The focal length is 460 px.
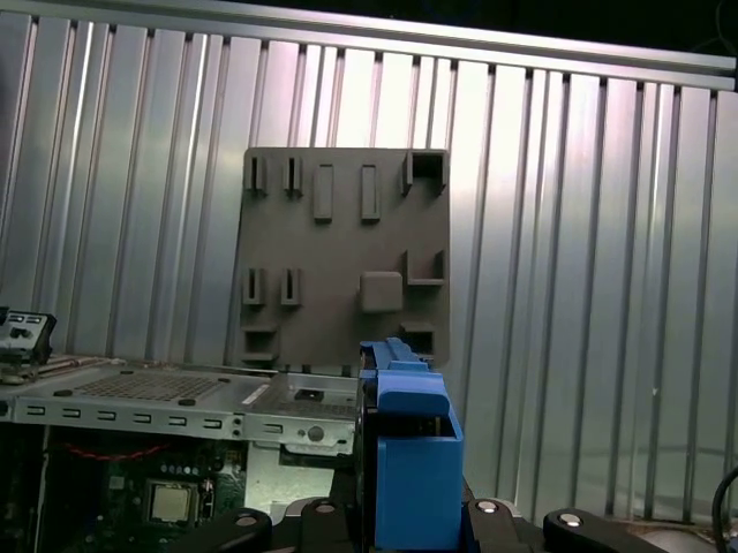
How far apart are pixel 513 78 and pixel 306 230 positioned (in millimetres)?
271

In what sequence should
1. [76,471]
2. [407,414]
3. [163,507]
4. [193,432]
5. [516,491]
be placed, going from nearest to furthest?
[407,414]
[193,432]
[76,471]
[163,507]
[516,491]

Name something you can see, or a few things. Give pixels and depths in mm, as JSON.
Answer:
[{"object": "fixture plate", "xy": [345, 254], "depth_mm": 454}, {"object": "disk", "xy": [411, 461], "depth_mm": 108}, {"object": "case", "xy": [150, 398], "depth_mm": 301}, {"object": "table", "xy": [599, 289], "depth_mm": 468}]

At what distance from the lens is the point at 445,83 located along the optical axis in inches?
18.68

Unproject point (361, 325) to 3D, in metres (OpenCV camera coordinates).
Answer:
(-0.008, 0.043, 0.452)

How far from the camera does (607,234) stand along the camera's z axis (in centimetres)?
47.1

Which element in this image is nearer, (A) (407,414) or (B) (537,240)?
(A) (407,414)

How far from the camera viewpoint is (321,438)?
28.4cm

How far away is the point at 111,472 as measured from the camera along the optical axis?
16.91 inches

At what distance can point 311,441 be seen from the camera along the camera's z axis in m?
0.28

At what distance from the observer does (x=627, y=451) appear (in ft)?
1.51

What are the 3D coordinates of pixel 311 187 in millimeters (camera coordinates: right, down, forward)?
(-57, -95, 455)

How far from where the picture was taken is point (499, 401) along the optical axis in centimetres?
46.0

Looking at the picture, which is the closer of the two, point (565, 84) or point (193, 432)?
point (193, 432)

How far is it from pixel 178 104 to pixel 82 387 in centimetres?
29.8

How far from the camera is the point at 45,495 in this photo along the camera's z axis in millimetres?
360

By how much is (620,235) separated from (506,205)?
0.12 metres

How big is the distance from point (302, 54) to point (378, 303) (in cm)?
30.9
